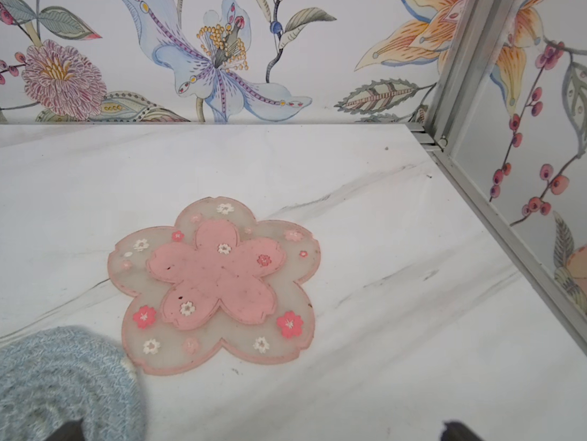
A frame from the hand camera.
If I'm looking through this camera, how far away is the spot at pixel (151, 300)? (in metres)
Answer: approximately 0.227 m
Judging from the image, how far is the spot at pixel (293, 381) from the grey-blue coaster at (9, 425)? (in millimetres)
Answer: approximately 145 mm
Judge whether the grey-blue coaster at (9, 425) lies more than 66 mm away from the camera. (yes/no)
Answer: yes
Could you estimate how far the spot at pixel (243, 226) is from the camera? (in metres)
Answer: approximately 0.290 m
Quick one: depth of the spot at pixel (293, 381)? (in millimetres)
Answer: approximately 199 mm
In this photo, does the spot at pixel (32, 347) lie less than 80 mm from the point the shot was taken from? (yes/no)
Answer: no
